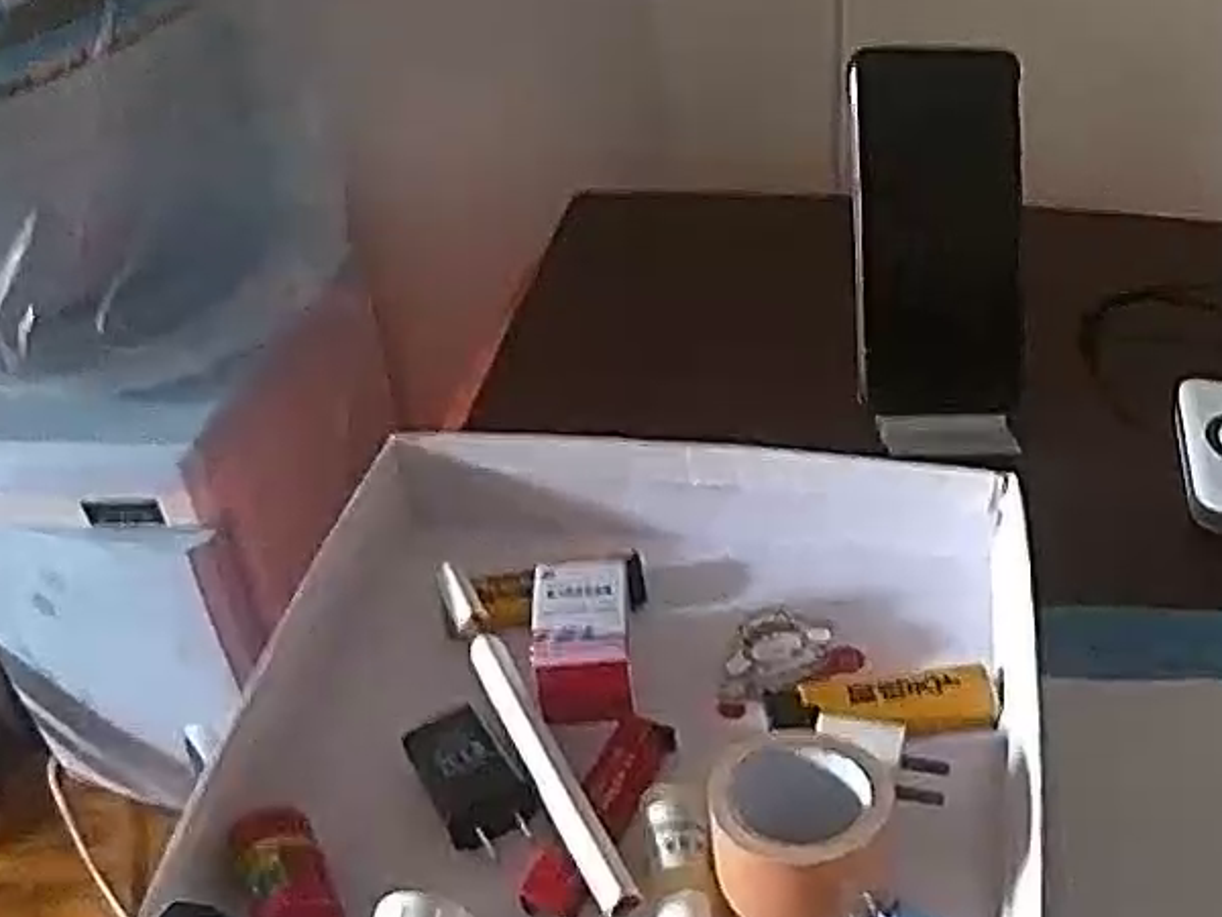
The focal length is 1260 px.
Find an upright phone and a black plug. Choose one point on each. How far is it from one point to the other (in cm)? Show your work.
Upright phone: at (933, 237), depth ~ 52.1 cm
Black plug: at (471, 777), depth ~ 38.9 cm
Offset across the image ~ 26.7 cm
Depth offset = 52.1 - 38.9 = 13.2 cm
Distance = sqrt(offset across the image**2 + depth offset**2) = sqrt(26.7**2 + 13.2**2) = 29.8 cm
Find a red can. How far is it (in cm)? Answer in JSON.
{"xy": [288, 883], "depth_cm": 34.8}
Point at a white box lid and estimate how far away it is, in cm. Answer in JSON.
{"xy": [1011, 685], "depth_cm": 41.9}
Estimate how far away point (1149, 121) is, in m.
0.72
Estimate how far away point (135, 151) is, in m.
0.57
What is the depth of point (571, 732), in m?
0.42
